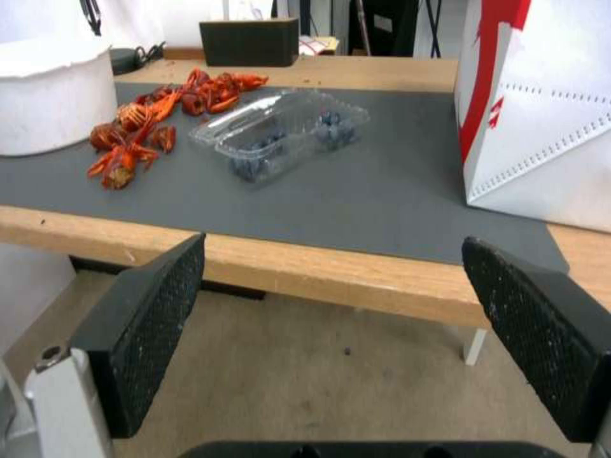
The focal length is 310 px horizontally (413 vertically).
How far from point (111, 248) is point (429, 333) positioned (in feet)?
3.68

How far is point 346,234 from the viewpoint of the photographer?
1.009ft

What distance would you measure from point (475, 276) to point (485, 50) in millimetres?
276

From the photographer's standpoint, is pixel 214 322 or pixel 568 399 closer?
pixel 568 399

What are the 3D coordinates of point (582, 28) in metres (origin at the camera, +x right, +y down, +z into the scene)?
(0.208, -0.114, 0.231)

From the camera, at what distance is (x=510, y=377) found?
105.1 centimetres

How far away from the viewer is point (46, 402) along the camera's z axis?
0.06 m

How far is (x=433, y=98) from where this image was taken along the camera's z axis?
56.7 centimetres

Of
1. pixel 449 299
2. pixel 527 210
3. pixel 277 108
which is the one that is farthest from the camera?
pixel 277 108

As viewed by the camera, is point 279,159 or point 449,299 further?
point 279,159

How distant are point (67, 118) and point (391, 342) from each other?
106.4cm

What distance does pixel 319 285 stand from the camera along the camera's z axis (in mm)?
270

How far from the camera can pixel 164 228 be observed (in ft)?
1.07

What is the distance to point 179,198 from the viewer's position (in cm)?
36.4

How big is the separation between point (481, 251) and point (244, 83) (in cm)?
58.8

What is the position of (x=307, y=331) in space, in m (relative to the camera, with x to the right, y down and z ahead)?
(0.008, 0.295, 1.196)

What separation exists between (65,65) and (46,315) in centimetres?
127.9

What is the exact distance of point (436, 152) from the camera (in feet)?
1.36

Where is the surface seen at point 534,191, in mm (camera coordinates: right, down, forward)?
(218, -28, 291)

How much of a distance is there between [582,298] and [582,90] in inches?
9.51

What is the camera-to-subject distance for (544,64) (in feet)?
0.82

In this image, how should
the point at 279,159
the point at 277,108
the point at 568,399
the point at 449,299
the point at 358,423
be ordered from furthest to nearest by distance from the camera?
1. the point at 358,423
2. the point at 277,108
3. the point at 279,159
4. the point at 449,299
5. the point at 568,399

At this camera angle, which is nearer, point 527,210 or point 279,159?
point 527,210
